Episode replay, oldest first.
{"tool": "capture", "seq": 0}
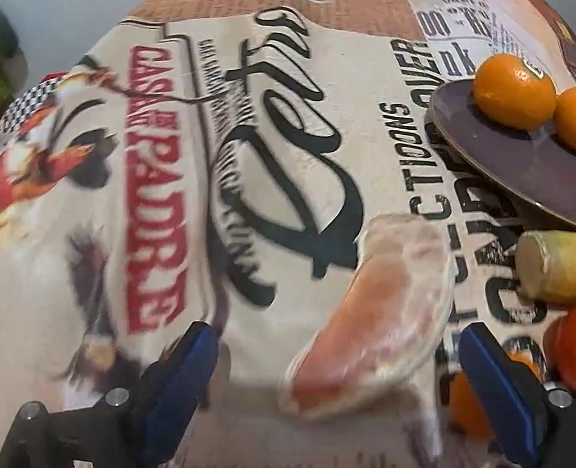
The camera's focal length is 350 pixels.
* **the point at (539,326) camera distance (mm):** 128
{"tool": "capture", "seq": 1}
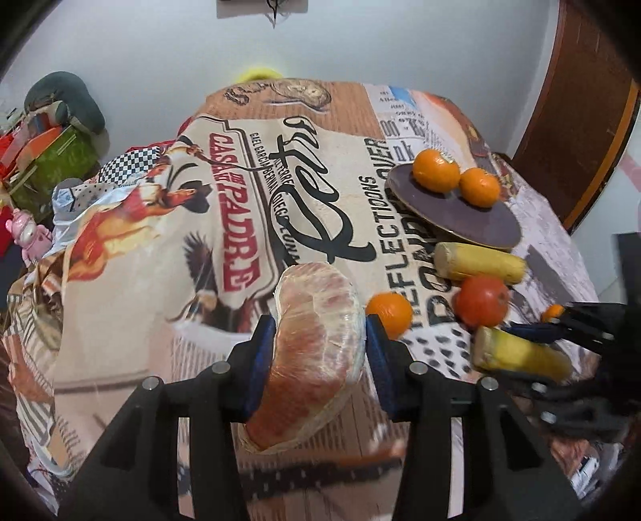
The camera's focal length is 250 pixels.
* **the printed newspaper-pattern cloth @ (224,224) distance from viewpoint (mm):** 212
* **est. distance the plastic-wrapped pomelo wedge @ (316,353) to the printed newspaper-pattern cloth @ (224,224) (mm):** 157
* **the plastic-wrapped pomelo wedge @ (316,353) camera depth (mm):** 103
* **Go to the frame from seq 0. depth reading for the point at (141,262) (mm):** 163
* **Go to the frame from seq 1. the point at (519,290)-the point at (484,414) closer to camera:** point at (484,414)
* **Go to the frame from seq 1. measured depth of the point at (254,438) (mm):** 86
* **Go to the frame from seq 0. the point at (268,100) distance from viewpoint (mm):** 212
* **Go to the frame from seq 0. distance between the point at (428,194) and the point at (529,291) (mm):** 77
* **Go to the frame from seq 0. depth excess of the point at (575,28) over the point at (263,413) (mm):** 959
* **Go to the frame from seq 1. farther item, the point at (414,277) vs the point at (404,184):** point at (404,184)
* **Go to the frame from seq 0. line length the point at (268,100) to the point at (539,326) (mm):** 204
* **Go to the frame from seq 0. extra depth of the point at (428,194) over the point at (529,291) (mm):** 45
